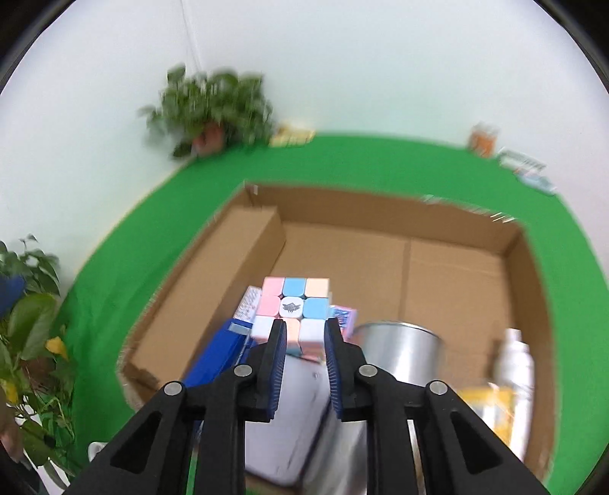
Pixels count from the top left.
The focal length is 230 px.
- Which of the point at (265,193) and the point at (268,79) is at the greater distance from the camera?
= point at (268,79)
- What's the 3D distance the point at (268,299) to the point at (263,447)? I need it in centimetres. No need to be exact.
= 14
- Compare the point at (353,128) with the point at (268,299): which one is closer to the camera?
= point at (268,299)
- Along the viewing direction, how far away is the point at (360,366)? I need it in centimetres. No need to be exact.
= 8
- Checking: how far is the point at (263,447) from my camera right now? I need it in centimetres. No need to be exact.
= 15
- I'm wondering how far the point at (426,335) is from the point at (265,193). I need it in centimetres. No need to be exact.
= 33
